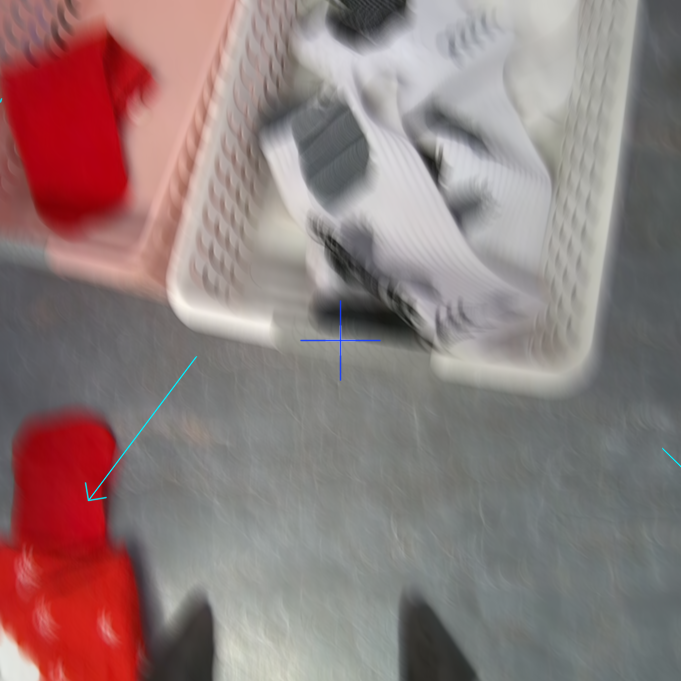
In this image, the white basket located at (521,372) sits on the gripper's right.
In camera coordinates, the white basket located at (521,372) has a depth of 19.5 centimeters.
